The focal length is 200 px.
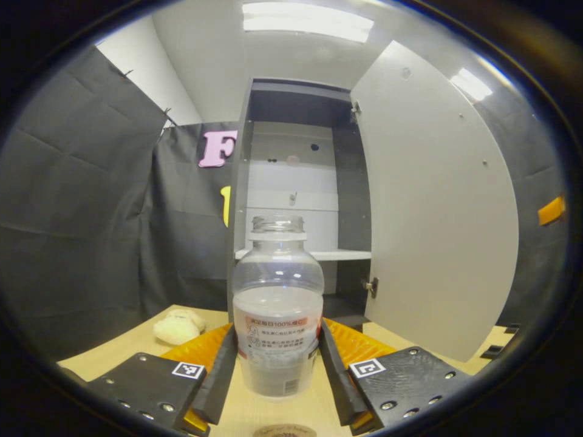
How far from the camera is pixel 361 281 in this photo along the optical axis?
516 mm

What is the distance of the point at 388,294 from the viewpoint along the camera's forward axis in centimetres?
38.2

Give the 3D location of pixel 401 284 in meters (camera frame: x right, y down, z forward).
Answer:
(0.241, 0.159, 0.347)

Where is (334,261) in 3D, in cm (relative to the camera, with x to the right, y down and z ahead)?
(16.9, 19.0, 72.4)

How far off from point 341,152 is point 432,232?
56.7 cm

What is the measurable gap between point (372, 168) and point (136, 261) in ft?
3.950

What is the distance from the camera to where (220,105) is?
8.049 feet

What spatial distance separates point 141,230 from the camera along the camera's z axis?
87.4cm

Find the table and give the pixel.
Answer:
(127, 352)

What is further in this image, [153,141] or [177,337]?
[153,141]

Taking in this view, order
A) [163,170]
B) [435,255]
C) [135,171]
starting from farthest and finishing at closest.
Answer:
1. [163,170]
2. [135,171]
3. [435,255]

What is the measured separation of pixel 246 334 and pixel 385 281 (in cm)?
40.6

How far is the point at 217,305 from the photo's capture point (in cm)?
88.4

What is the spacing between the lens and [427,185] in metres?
0.301

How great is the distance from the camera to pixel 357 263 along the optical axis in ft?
1.842

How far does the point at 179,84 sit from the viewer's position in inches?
66.97

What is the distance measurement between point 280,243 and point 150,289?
1144 mm

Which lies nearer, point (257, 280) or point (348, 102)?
point (257, 280)
